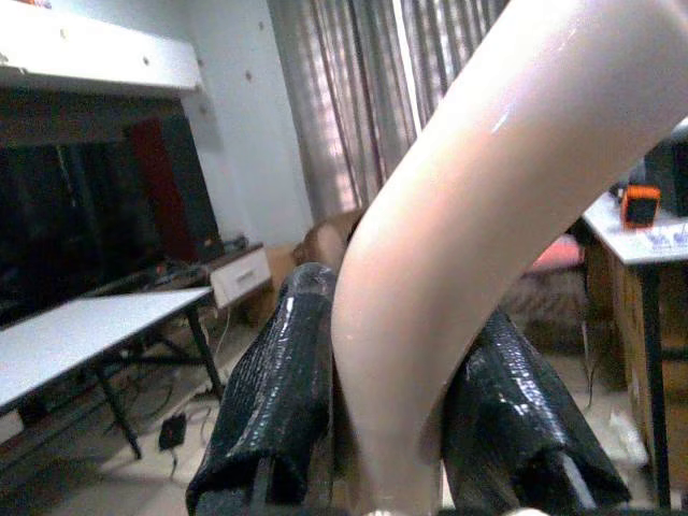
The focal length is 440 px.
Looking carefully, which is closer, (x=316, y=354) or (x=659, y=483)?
(x=316, y=354)

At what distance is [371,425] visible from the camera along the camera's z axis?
6.5 cm

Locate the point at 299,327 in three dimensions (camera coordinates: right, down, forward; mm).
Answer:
(-7, 12, 68)

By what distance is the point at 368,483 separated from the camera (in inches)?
2.71

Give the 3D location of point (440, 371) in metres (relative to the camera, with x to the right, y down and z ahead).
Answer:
(0.014, 0.017, 0.062)

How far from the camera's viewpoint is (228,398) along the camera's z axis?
6.1 centimetres

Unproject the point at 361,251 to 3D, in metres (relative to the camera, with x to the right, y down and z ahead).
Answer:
(0.003, 0.000, 0.063)

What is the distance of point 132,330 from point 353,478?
1080 millimetres

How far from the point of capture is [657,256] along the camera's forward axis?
872mm

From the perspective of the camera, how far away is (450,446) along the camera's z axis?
68 millimetres

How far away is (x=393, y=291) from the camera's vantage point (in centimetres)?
5.9

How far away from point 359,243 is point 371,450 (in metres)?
0.03

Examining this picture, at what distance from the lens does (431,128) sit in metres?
0.06

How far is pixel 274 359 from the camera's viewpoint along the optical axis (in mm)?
62

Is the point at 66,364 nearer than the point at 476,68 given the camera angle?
No

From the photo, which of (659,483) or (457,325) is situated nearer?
(457,325)

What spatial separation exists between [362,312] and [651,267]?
102.1 centimetres

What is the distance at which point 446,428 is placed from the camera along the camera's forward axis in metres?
0.07

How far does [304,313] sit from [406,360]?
1.9cm
